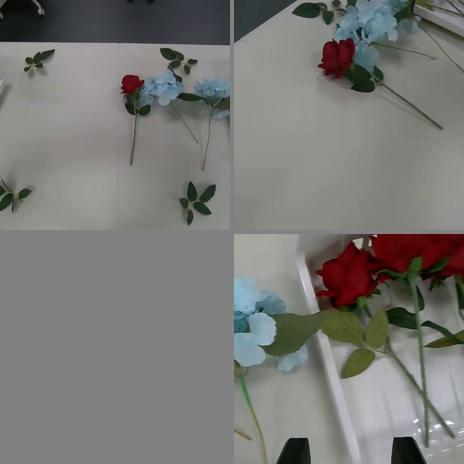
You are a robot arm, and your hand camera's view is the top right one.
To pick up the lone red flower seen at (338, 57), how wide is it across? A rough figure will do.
6 cm
